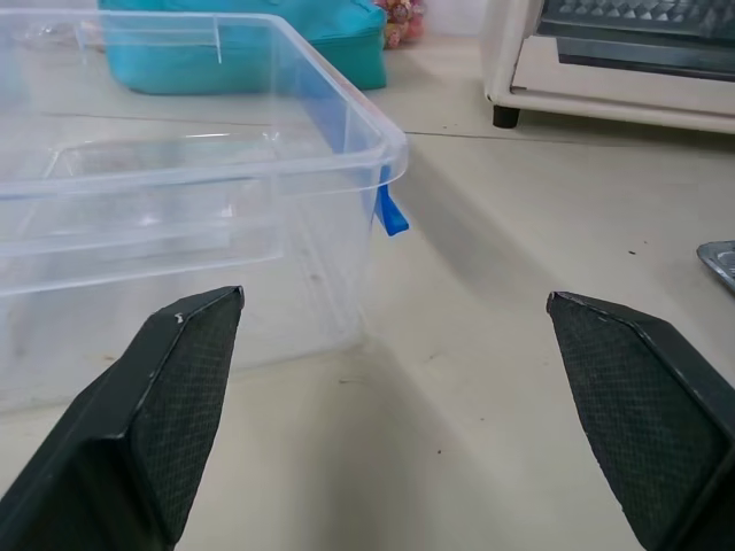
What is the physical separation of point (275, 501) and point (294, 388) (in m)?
0.033

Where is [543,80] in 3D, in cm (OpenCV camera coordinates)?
(10.9, -12.0, 27.5)

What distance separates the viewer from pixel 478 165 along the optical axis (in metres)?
0.260

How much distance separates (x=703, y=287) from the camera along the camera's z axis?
7.00 inches

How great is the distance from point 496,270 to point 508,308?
23 millimetres

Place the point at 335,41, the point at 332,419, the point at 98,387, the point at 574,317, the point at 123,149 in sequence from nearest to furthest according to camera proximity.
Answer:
the point at 98,387
the point at 574,317
the point at 332,419
the point at 123,149
the point at 335,41

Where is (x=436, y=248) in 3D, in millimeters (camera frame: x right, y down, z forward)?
(30, -12, 193)

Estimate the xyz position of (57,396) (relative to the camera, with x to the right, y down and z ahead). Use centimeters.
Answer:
(-8.6, 3.4, 12.5)

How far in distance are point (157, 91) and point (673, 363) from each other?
340 millimetres

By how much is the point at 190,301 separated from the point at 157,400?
0.026m

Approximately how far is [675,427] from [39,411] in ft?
0.484

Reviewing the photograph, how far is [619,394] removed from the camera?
2.97 inches

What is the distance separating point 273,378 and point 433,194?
0.135 meters

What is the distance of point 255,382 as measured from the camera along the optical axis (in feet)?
0.435

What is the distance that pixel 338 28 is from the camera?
1.110 feet

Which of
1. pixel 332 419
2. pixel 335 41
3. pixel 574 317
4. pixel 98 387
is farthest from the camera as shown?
pixel 335 41

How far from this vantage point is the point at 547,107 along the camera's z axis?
0.284 m

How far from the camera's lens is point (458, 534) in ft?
0.331

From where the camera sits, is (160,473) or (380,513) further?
(380,513)

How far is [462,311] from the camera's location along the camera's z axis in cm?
16.1

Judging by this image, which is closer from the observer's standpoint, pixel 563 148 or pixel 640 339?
pixel 640 339

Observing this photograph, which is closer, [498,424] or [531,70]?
[498,424]

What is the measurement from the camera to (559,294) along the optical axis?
0.323 ft
